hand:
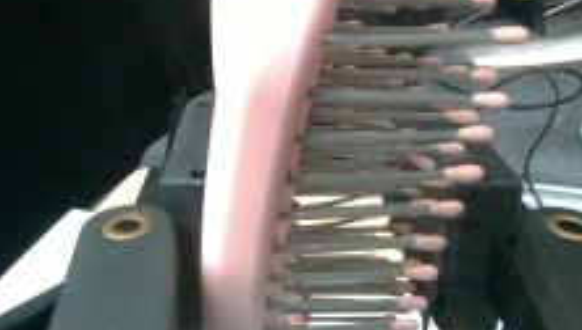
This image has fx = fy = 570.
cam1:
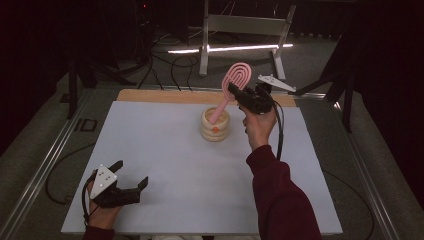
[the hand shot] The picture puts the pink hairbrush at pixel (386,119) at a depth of 3 inches.
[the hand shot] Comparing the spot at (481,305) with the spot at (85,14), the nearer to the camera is the spot at (481,305).
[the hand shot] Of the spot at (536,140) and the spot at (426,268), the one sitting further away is the spot at (536,140).
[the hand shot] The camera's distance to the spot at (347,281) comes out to 3 inches.
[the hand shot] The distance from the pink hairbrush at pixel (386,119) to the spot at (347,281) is 1 inch.
